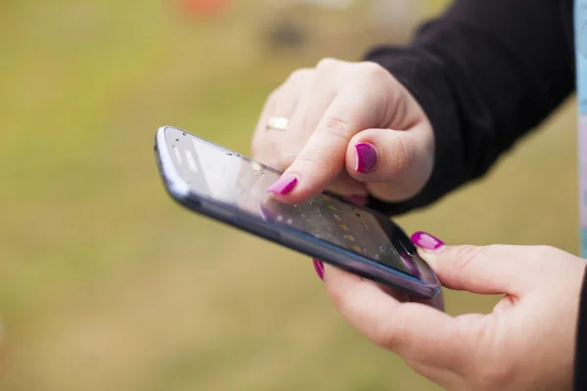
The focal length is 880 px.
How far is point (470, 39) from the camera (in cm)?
48.1
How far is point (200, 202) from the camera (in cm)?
31.6
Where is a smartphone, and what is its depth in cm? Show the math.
Location: (284, 222)
Opposite edges: (155, 150), (438, 282)
Apparent size = √((438 − 155)² + (282 − 150)²) = 312 px
True size ≈ 12.3 cm
Depth = focal length × true size / apparent size = 880 × 12.3 / 312 = 34.7 cm
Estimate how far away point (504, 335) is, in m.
0.32
